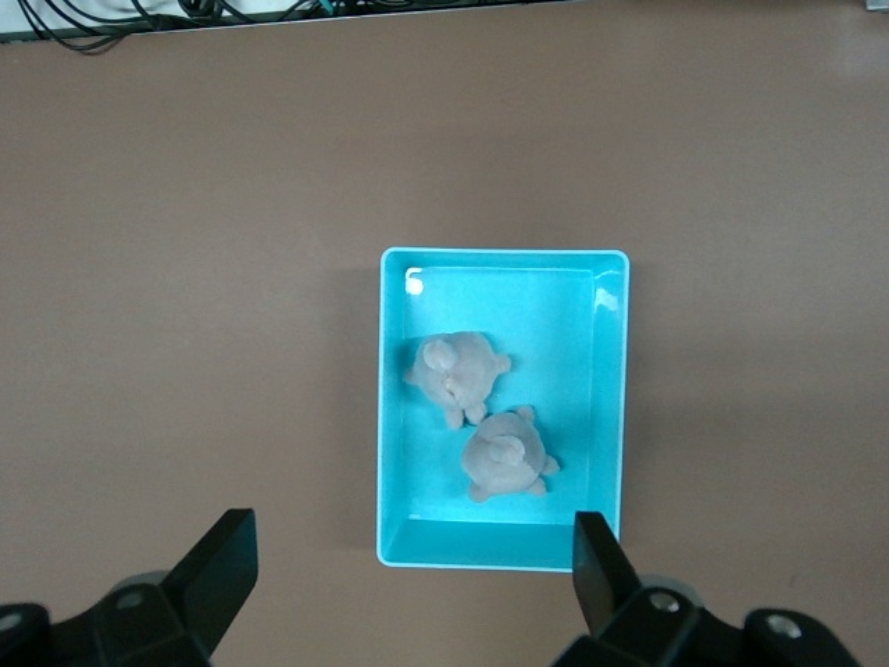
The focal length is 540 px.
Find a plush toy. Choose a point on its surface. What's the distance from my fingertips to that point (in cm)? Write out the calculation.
Where the fingertips would meet: pixel (415, 543), depth ≈ 16.4 cm
Plush toy: pixel (454, 368), depth ≈ 55.7 cm
Ahead = object depth − fingertip depth = 55.7 − 16.4 = 39.3 cm
Right of the fingertips ≈ 1.7 cm
Down from the fingertips ≈ -3.2 cm
Distance = √(ahead² + right² + down²) = √(39.3² + 1.7² + (-3.2)²) = 39.5 cm
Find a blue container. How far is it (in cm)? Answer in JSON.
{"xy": [547, 306], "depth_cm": 62.7}
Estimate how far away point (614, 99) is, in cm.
61.4
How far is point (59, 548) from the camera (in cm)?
66.1
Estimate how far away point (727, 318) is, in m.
0.619
